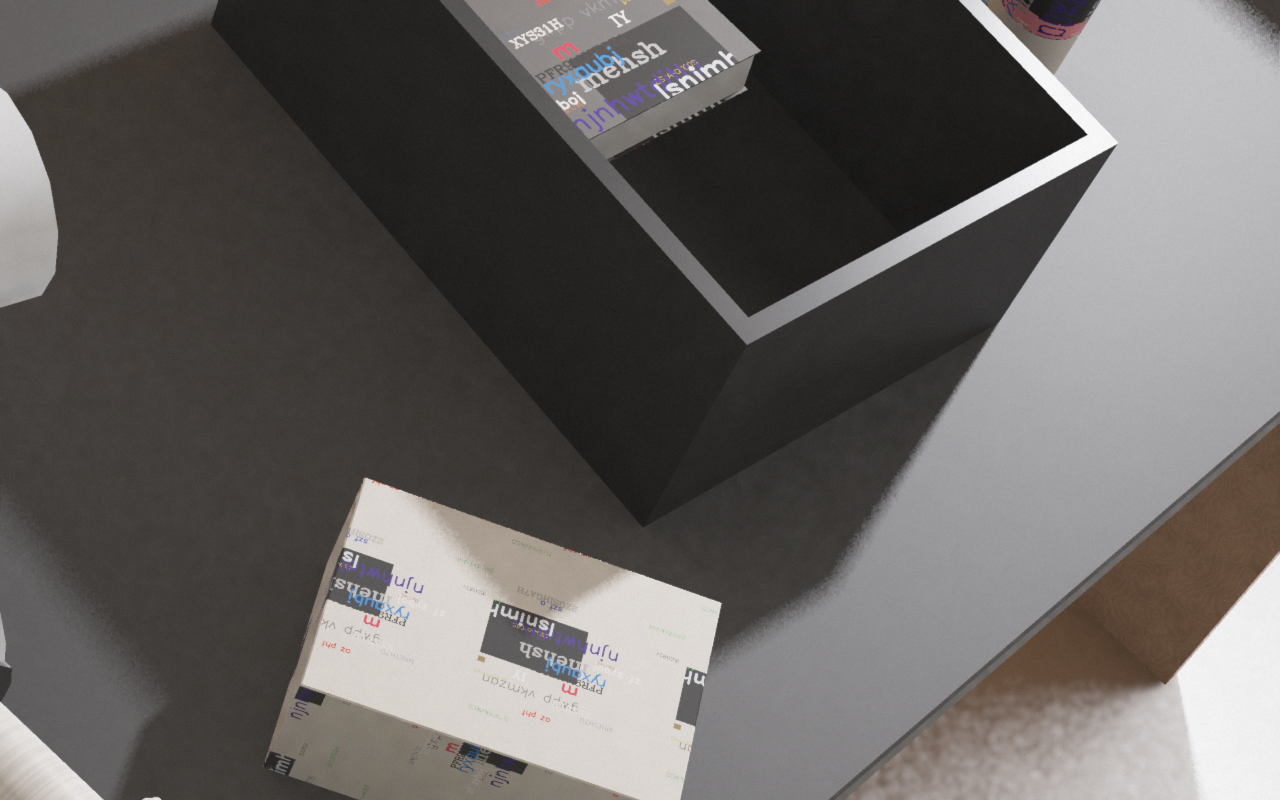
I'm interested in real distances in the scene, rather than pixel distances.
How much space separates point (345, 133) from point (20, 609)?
0.360 metres

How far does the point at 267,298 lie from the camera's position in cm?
175.0

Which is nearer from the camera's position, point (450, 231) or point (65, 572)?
point (65, 572)

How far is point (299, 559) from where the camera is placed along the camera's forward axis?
165.6 cm

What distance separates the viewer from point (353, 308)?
176.5 centimetres

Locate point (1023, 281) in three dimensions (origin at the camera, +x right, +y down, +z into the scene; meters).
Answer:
(0.226, -0.070, 1.879)

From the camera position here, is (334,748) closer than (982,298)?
Yes

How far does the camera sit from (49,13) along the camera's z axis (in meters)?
1.821

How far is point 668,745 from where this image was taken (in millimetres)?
1561

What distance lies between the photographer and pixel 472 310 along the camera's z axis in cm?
177.5

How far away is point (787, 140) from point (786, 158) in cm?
1.5

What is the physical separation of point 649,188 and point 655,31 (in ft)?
0.460

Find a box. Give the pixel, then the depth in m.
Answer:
(488, 666), 1.555 m

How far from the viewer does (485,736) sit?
1531 mm

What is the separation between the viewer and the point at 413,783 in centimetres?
156.2

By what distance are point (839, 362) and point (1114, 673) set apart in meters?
1.171

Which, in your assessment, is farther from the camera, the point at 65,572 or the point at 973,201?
the point at 973,201

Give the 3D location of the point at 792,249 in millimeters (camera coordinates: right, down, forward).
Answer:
(91, -89, 1892)
